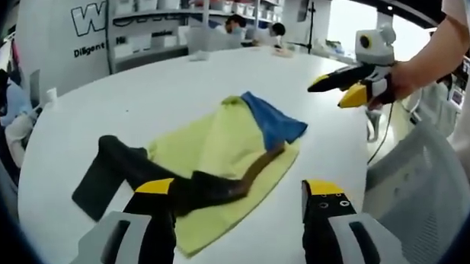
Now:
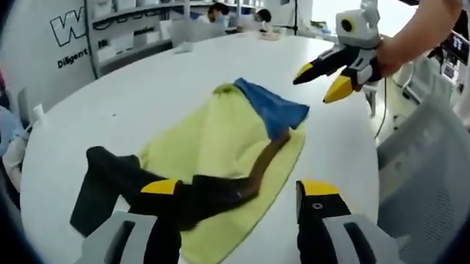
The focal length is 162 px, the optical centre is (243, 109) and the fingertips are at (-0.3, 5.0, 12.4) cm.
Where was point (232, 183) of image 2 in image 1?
[226, 183]
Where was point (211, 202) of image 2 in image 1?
[205, 196]
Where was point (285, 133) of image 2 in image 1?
[280, 146]
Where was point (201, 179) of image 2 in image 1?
[200, 175]
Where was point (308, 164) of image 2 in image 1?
[297, 176]
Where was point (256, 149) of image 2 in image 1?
[251, 157]
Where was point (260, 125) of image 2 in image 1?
[259, 136]
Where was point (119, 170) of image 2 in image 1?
[128, 158]
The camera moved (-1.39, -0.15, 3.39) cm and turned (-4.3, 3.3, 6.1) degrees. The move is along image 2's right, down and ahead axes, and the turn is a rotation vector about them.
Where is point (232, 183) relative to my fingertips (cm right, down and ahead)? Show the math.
Match in image 1: (226, 183)
Lens distortion: too large to triangulate
Depth ~ 19.4 cm
Right of the camera ~ -1.3 cm
Down from the camera ~ 9.6 cm
From the fingertips = (right, down, depth) - fingertips = (-1.3, 9.6, 19.4) - (-0.3, 5.0, 12.4) = (-1.0, 4.6, 7.0) cm
If I closed now, would that point be between the fingertips? no
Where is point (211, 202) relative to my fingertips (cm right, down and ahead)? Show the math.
Match in image 1: (205, 196)
Lens distortion: large, but it mostly cancels out here
Corrected for the turn = (205, 196) rotated by (4.3, -3.3, -6.1) degrees = (205, 186)
Disparity in y = 186 - 202 = -16 px
Pixels from centre = 186 - 109 = 77 px
Depth = (focal length * move down - pixels from centre * move ahead) / disparity = (162 * (-0.15) - 77 * 3.39) / (-16) = (-24.3 - 261.03) / (-16) = -285.33 / (-16) = 17.8 cm
Right of the camera ~ -4.0 cm
Down from the camera ~ 11.8 cm
From the fingertips = (right, down, depth) - fingertips = (-4.0, 11.8, 17.8) - (-0.3, 5.0, 12.4) = (-3.7, 6.8, 5.4) cm
If I closed now, would that point be between the fingertips? no
